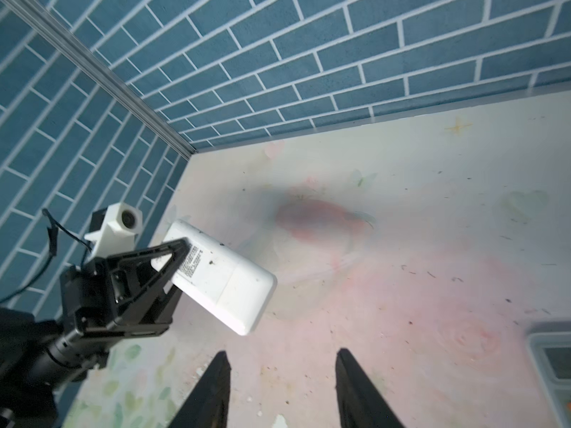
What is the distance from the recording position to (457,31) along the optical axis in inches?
13.00

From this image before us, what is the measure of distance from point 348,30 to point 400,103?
0.151 metres

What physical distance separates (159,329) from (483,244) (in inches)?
14.69

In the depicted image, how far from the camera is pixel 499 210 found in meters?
0.293

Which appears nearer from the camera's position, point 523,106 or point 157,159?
point 523,106

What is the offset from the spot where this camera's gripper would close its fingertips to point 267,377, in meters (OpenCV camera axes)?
(-0.022, 0.160, 0.236)

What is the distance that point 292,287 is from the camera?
1.223ft

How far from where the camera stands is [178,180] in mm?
764

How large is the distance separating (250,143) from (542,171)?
1.707ft

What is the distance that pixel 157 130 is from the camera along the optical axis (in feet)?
2.270

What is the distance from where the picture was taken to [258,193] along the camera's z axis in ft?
1.671

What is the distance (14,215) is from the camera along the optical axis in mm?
463

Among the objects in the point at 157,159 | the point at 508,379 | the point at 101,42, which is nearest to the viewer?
the point at 508,379

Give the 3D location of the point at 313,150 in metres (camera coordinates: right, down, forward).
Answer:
(0.055, -0.117, 0.490)

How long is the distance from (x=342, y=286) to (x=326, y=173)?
7.73 inches

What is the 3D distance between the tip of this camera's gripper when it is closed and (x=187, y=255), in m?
0.164

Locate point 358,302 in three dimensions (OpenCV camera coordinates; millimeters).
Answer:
(96, 111, 318)

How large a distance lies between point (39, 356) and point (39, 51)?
59.0cm

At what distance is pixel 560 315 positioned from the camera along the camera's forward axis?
0.753ft

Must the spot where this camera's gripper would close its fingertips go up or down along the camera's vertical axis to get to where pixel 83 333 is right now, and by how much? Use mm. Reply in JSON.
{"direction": "down", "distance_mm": 36}

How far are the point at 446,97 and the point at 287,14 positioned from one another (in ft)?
0.925

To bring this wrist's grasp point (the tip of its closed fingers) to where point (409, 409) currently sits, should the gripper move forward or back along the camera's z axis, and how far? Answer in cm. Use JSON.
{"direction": "forward", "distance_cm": 15.3}

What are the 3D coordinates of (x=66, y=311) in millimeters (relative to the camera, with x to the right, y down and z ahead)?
(-182, 76, 193)

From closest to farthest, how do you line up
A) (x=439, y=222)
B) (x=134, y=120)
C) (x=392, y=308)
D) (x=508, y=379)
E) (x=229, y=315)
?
(x=229, y=315) → (x=508, y=379) → (x=392, y=308) → (x=439, y=222) → (x=134, y=120)

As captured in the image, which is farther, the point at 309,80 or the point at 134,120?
the point at 134,120

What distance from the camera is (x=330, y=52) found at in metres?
0.401

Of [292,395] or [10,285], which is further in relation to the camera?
[10,285]
